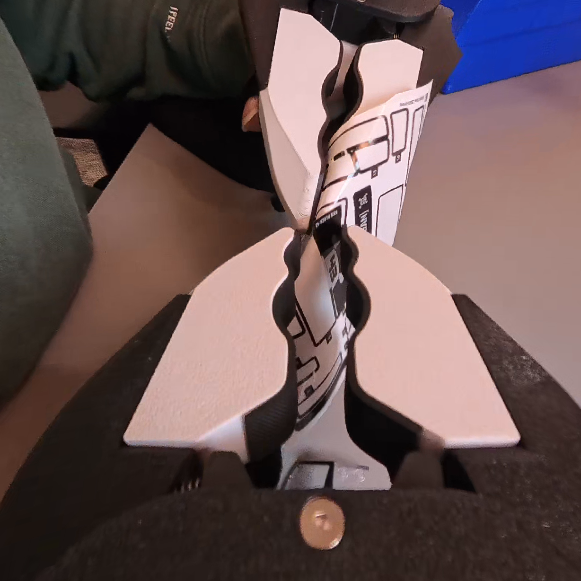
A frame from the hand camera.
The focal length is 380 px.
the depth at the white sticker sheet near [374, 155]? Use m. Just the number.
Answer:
0.134
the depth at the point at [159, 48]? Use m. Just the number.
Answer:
0.279
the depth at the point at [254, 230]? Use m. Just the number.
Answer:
0.265
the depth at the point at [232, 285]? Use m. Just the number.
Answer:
0.101
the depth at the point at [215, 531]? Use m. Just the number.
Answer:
0.053
